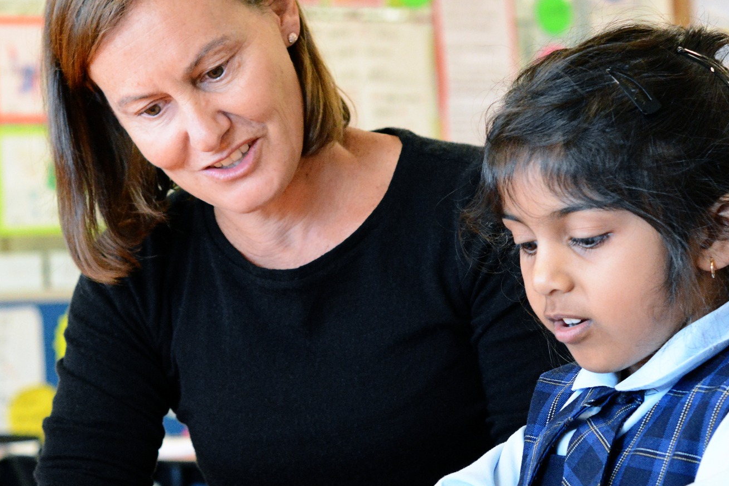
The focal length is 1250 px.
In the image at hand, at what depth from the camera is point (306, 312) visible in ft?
4.69

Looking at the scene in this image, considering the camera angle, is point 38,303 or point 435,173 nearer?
point 435,173

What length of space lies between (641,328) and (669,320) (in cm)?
3

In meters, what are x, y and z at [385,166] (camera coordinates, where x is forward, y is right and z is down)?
(1.51, 0.03, -0.09)

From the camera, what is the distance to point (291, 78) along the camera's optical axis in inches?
54.3

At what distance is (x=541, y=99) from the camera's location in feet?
3.61

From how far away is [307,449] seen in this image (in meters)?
1.39

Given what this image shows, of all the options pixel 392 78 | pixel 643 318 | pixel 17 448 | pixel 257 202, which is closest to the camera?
pixel 643 318

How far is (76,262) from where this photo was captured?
4.84 feet

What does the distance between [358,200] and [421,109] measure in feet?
8.66

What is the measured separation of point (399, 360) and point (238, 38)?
1.29ft

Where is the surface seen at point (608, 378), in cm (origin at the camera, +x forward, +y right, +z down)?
(108, 21, 12)

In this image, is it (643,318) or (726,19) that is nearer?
(643,318)

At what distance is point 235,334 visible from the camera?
144 centimetres

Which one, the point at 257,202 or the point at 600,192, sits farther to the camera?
the point at 257,202

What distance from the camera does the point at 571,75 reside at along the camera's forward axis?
1.10 m

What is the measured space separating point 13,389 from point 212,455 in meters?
2.18

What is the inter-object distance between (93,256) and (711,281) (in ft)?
2.43

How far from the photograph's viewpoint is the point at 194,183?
1340 millimetres

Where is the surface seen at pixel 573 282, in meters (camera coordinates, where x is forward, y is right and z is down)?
(1.01, 0.17, 0.03)

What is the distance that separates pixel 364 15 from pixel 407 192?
2661mm

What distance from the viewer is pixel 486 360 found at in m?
1.37

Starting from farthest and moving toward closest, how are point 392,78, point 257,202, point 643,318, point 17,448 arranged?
point 392,78 > point 17,448 > point 257,202 > point 643,318
